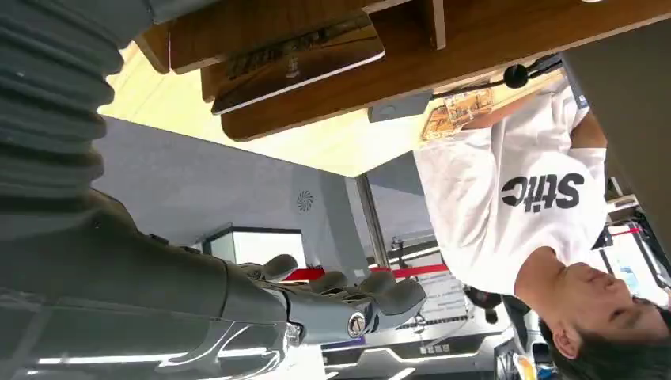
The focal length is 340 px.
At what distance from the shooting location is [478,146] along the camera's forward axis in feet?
2.16

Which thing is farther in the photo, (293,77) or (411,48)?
(411,48)

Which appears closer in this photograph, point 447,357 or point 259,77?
point 259,77

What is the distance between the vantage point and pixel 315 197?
1461 millimetres

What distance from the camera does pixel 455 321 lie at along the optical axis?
6.60 metres

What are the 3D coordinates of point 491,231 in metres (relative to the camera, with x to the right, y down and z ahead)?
(0.318, 0.079, 0.698)

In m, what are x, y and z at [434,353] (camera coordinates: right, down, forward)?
(1.948, 3.195, 6.766)

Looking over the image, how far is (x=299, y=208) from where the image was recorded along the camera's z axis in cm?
151.7

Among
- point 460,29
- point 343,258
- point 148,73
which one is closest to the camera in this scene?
point 460,29

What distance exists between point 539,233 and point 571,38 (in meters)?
0.71

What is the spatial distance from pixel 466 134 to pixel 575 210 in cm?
34.8

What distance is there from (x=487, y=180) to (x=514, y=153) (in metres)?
0.11

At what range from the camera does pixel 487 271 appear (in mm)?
714

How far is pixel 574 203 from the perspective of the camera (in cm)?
76.2

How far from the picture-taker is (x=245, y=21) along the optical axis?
0.13 meters

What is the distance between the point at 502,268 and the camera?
71.5cm

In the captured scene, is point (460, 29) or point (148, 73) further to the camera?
point (148, 73)

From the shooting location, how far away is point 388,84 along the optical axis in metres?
0.14

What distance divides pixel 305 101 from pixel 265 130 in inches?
0.82

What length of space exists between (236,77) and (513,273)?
766 mm

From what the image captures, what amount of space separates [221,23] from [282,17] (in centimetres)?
2.5

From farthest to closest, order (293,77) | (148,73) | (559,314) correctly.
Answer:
(559,314)
(148,73)
(293,77)

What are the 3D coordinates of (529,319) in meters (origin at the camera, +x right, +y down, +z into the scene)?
(0.877, 0.574, 1.537)
